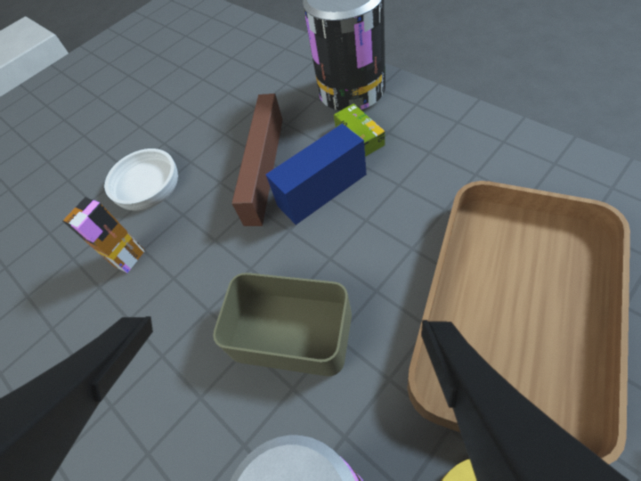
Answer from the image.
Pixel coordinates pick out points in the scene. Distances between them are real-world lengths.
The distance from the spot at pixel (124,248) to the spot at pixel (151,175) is 10.7 cm.
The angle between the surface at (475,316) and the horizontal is 0°.
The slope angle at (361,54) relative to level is 90°.
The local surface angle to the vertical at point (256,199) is 2°.
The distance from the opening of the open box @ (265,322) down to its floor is 3.4 cm.
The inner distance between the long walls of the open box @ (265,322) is 5.6 cm.
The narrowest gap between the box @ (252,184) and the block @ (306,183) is 1.1 cm.
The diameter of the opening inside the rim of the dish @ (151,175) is 6.6 cm.
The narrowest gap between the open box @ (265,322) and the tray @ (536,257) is 4.7 cm.
